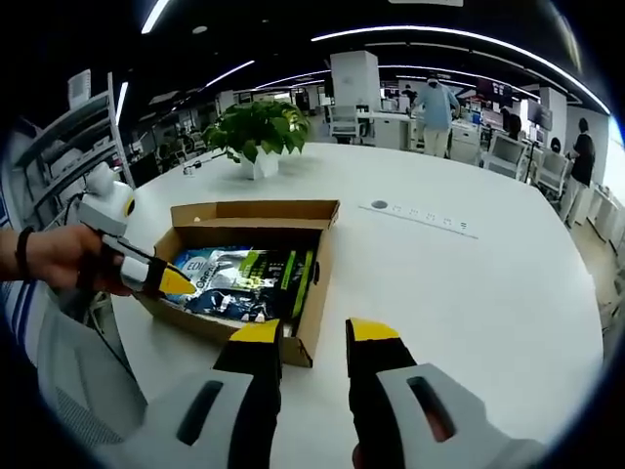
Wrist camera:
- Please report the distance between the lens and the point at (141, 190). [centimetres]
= 106.9
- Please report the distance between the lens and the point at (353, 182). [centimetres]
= 60.4
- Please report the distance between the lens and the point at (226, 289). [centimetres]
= 22.7
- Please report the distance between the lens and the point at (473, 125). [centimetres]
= 302.0
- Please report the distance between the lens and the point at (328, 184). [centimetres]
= 61.0
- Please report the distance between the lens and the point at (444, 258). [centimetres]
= 31.0
